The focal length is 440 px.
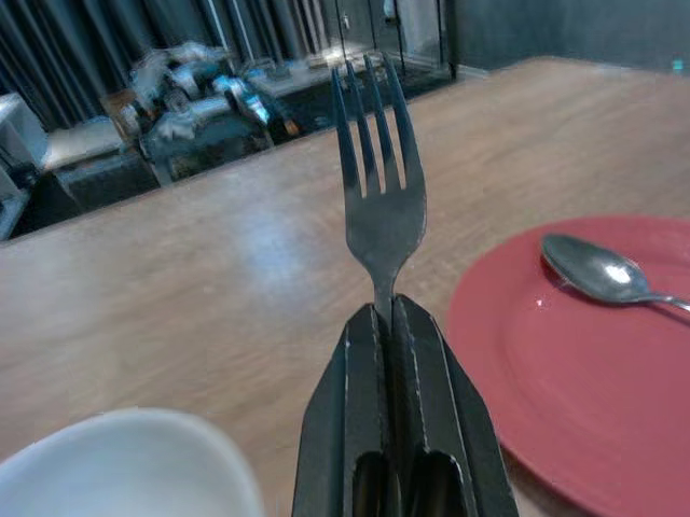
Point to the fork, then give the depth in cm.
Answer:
[374,193], 13.1 cm

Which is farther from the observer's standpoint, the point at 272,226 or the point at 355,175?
the point at 272,226

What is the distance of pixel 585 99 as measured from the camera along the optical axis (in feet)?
1.785

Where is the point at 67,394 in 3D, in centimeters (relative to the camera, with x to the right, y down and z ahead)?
(-18.6, 9.1, 29.3)

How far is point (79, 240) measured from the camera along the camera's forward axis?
482 mm

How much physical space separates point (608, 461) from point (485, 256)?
0.468 ft

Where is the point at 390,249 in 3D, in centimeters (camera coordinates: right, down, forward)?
(1.1, -0.2, 11.8)

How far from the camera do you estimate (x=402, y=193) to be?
0.129 meters

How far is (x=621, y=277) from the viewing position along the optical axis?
25.9cm

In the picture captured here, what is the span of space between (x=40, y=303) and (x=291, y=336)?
0.252 m

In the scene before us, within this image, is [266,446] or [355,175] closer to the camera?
[355,175]

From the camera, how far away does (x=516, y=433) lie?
0.643 feet

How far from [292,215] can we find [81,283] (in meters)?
0.204

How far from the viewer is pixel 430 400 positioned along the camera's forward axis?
7.1 cm

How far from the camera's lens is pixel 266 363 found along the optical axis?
0.917 feet

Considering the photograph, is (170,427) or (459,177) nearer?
(170,427)

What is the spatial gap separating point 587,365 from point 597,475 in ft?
0.206

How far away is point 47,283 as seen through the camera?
0.416 meters
